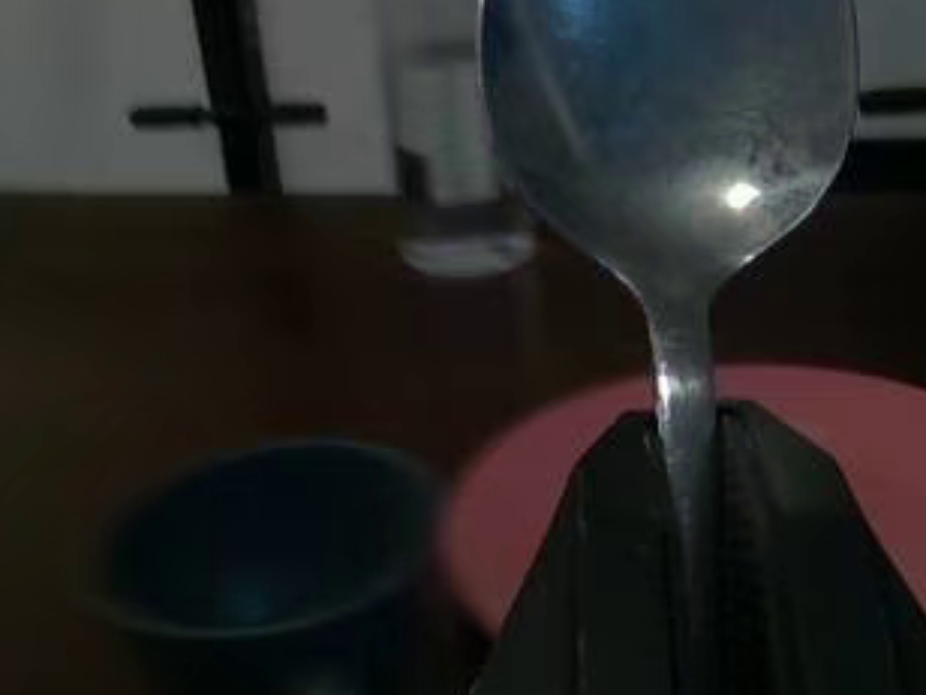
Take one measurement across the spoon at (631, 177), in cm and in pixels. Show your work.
Actual size ≈ 3.4 cm
Opposite edges: (512, 177), (831, 177)
Apparent size = 831 - 512 = 319 px
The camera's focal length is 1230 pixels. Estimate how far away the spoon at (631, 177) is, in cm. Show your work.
Distance from the camera = focal length · actual size / apparent size = 1230 · 3.4 / 319 = 13.1 cm
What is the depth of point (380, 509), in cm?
36.3
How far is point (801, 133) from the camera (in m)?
0.128
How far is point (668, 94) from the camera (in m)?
0.124
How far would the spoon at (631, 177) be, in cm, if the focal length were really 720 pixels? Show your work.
Distance from the camera = focal length · actual size / apparent size = 720 · 3.4 / 319 = 7.7 cm
